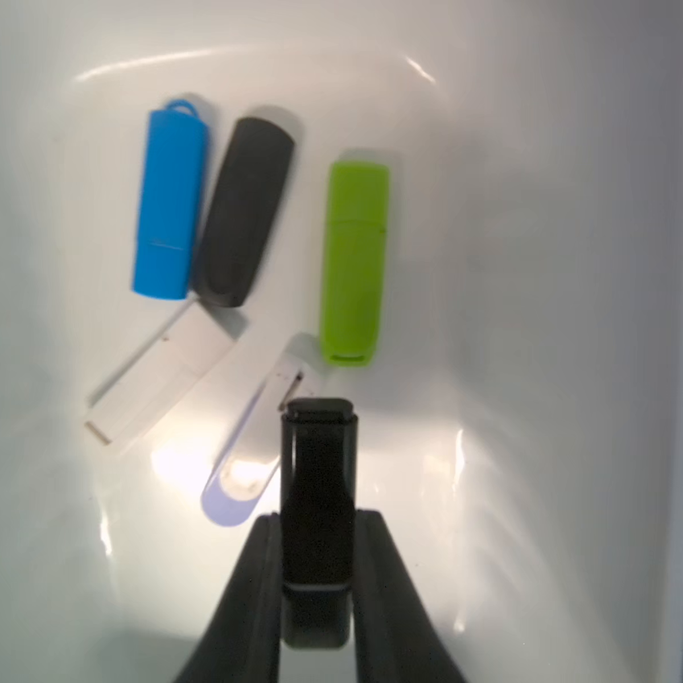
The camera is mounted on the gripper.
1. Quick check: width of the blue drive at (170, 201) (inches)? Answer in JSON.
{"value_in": 0.7}
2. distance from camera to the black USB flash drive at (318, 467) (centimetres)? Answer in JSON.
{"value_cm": 8.1}
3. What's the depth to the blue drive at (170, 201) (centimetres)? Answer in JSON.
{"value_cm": 11.5}
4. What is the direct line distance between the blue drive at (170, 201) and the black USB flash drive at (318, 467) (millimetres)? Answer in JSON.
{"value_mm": 84}
